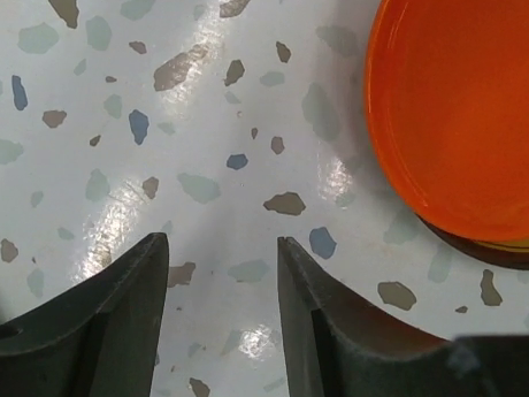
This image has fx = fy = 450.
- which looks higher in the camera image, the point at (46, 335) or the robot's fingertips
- The robot's fingertips are higher in the camera image.
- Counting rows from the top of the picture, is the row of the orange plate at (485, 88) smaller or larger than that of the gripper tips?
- The row number is smaller for the orange plate at (485, 88).
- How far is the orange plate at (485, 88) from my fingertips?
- About 5.7 in from the orange plate at (485, 88).
